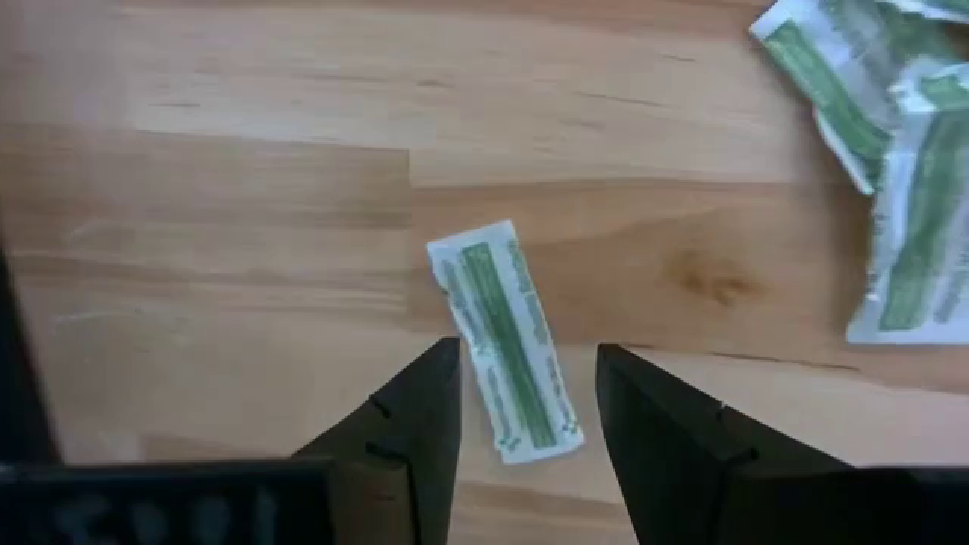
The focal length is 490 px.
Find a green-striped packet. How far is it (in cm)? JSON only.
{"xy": [504, 341], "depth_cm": 11.7}
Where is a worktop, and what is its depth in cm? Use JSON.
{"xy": [227, 182], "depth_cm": 11.4}
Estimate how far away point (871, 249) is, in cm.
9.6
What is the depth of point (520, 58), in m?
0.096
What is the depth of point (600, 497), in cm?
12.9
